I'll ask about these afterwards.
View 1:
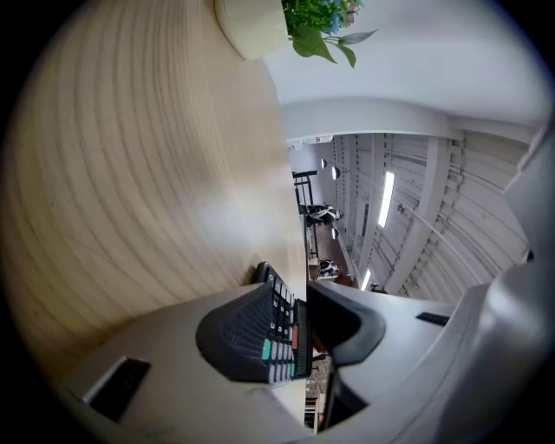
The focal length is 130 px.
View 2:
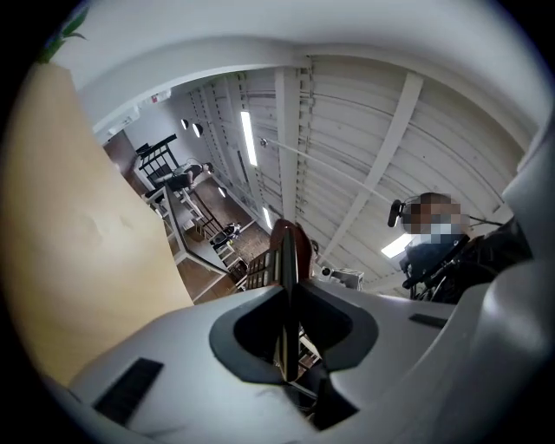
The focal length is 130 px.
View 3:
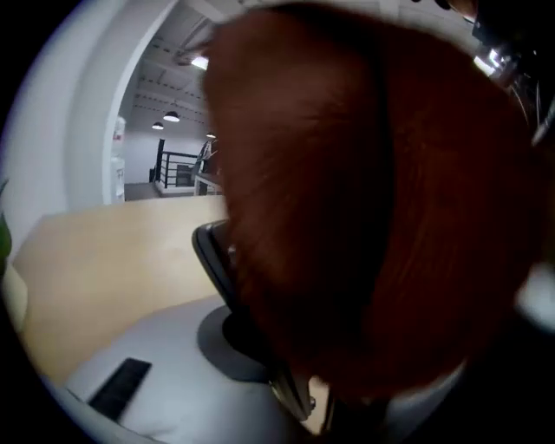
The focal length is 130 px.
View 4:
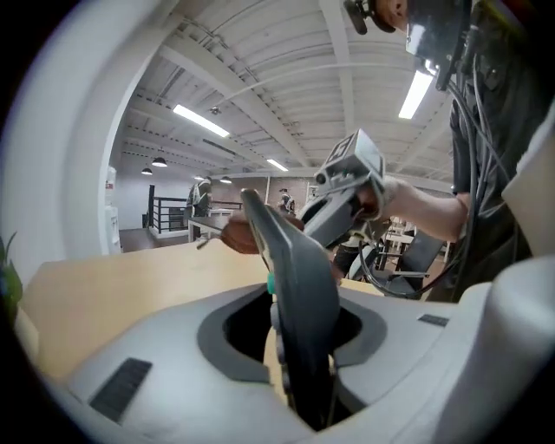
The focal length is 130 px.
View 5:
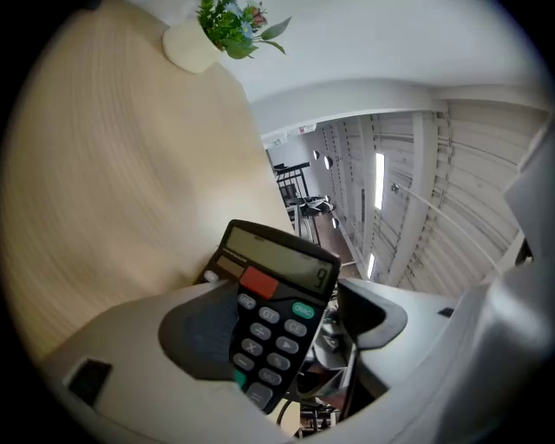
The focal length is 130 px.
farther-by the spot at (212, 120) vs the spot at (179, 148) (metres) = 0.101
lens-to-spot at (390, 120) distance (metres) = 1.871
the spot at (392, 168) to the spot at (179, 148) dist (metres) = 3.612
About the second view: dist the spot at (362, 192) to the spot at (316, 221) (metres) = 1.983
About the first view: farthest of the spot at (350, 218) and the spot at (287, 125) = spot at (350, 218)
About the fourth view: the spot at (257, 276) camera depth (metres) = 0.503
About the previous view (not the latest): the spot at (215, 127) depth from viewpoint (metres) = 2.115
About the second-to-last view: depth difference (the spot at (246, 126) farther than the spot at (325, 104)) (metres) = 0.897
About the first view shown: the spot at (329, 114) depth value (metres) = 0.889
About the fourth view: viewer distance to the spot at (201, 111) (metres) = 2.178
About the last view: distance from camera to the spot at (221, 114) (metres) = 0.316
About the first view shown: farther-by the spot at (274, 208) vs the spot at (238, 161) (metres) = 0.121
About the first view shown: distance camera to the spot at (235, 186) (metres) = 0.113
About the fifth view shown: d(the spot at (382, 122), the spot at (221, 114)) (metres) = 3.454
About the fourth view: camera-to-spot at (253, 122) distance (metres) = 2.762
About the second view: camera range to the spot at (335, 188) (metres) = 2.522
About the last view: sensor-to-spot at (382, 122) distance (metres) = 2.133
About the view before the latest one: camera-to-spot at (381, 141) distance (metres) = 2.707
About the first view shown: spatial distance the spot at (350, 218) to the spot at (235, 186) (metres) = 5.349
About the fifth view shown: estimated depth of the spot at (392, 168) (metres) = 2.450
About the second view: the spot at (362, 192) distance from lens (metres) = 1.818
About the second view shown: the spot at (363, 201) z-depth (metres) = 1.905
